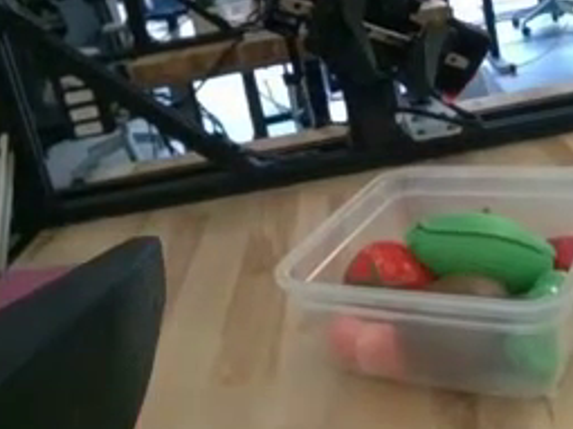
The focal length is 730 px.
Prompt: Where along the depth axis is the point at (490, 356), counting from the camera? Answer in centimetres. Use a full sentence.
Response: From the viewpoint of this photo, the point at (490, 356) is 37.2 cm away.

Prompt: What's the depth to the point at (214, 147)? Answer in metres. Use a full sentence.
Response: The camera is separated from the point at (214, 147) by 0.742 m.

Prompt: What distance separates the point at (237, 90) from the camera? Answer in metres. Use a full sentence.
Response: From the lens, the point at (237, 90) is about 1.902 m away.

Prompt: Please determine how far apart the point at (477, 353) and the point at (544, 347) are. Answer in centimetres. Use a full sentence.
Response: A straight line from the point at (477, 353) to the point at (544, 347) would be 3.5 cm long.

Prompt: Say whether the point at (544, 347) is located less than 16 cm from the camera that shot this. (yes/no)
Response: No

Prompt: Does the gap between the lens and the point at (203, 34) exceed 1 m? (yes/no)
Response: Yes

